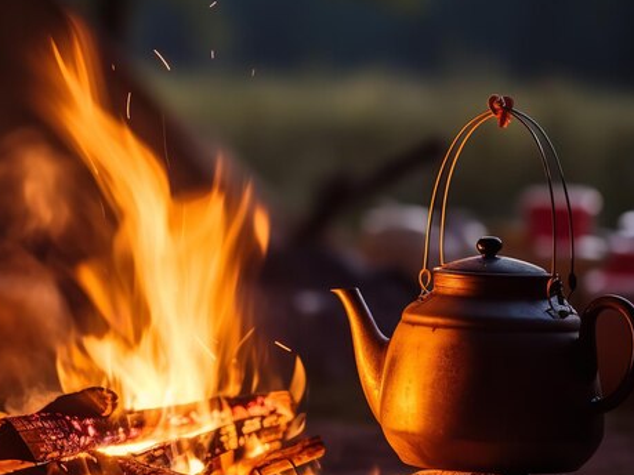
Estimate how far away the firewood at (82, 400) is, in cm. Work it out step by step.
Opposite edges: (38, 411), (117, 407)
True span ≈ 18.5 cm
Span in pixels = √((117 - 38)² + (411 - 407)²) = 79 px
Focal length ≈ 1480 px
Depth = focal length · true span / span in pixels = 1480 · 18.5 / 79 = 346.6 cm
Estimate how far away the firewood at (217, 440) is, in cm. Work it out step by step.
Opposite edges: (152, 464), (291, 420)
True span ≈ 35.0 cm
Span in pixels = √((291 - 152)² + (464 - 420)²) = 146 px
Depth = focal length · true span / span in pixels = 1480 · 35.0 / 146 = 354.8 cm
